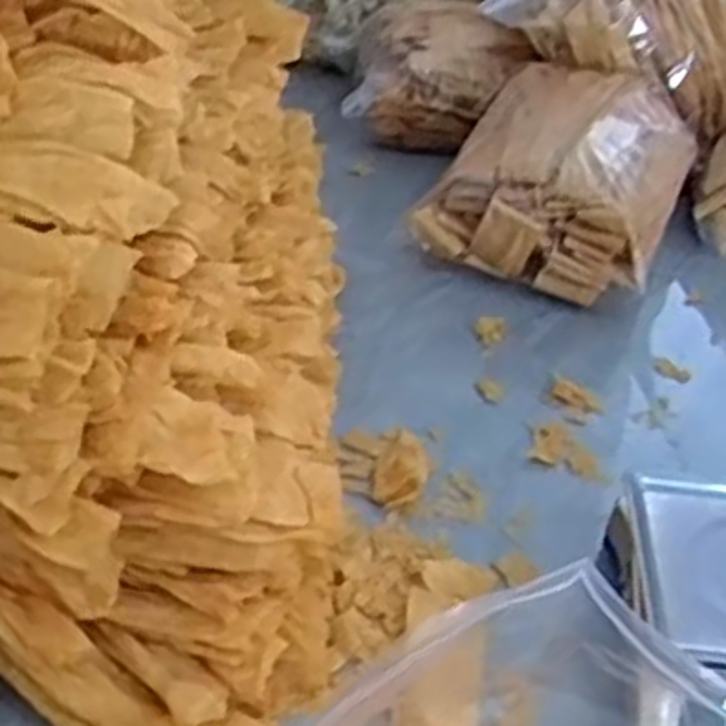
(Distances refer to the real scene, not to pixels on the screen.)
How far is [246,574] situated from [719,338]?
0.879m

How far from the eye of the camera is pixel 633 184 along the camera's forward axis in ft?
4.996

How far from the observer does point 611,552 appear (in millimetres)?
1104

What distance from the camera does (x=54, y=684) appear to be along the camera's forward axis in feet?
2.910

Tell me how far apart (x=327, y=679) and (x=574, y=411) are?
507mm

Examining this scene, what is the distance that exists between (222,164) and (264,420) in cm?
26.7

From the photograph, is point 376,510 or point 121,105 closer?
point 121,105

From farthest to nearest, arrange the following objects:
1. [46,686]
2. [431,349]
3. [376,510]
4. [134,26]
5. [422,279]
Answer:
1. [422,279]
2. [431,349]
3. [376,510]
4. [134,26]
5. [46,686]

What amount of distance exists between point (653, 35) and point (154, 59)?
0.988m

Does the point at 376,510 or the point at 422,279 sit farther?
the point at 422,279

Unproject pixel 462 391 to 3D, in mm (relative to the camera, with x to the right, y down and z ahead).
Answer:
(123, 36, 1354)

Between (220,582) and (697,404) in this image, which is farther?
(697,404)

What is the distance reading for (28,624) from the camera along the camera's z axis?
87.8cm

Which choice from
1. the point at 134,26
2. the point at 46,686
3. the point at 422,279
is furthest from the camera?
the point at 422,279

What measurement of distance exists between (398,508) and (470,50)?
90.6cm

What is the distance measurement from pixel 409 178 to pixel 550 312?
41.0cm

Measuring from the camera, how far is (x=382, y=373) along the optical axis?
4.717ft

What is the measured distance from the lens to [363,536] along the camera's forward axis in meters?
1.130

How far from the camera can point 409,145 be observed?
72.70 inches

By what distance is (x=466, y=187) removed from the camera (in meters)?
1.534

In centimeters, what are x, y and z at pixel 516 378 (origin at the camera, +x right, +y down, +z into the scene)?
(18.9, 2.0, 136.1)

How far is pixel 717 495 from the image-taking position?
1.074 meters

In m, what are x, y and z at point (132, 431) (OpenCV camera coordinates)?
(-0.178, 0.053, 0.842)
